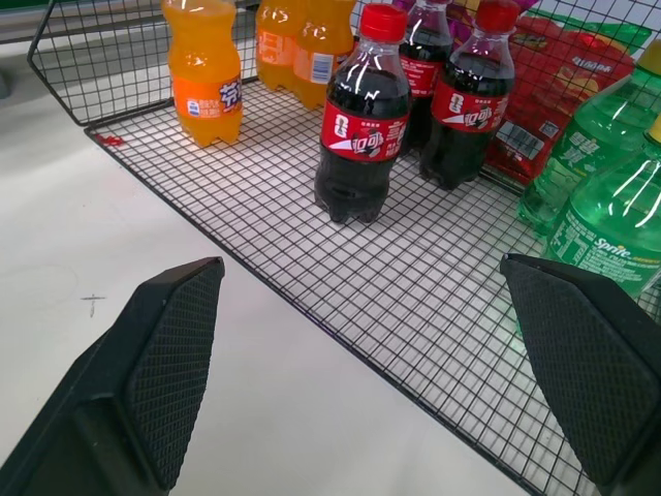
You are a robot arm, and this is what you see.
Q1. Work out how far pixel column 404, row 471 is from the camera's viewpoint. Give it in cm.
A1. about 20.6 centimetres

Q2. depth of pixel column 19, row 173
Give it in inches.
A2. about 12.9 inches

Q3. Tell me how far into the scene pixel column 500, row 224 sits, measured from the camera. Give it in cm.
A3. about 36.8 centimetres

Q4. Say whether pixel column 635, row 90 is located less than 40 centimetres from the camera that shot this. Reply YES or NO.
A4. YES

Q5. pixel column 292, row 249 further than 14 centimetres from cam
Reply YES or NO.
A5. YES

